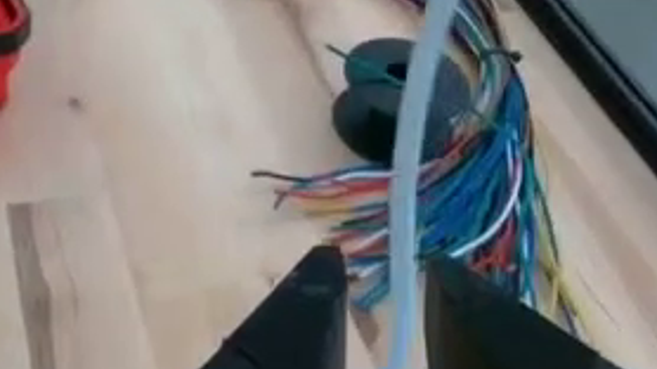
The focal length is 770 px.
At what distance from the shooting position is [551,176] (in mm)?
432

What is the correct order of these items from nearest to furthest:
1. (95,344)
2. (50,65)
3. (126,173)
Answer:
(95,344), (126,173), (50,65)

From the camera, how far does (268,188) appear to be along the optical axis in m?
0.369

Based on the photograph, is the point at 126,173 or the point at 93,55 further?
the point at 93,55

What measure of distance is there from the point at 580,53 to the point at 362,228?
23.2 cm

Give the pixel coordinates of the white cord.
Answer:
(421, 72)

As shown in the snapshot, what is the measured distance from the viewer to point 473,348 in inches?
3.16

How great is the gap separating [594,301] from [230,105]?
208 mm

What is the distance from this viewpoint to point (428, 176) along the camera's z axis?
391mm

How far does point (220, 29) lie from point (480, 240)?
194mm

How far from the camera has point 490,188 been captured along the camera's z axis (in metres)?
0.388

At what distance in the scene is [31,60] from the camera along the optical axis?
0.382 meters

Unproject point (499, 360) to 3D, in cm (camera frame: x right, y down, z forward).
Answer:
(1.6, 1.7, 7.4)

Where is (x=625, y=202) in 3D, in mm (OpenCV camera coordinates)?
(168, 10, 436)

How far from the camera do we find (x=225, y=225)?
1.140 ft

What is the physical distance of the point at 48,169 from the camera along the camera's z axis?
34.1 centimetres

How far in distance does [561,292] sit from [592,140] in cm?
13.2

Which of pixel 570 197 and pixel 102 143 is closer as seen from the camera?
pixel 102 143
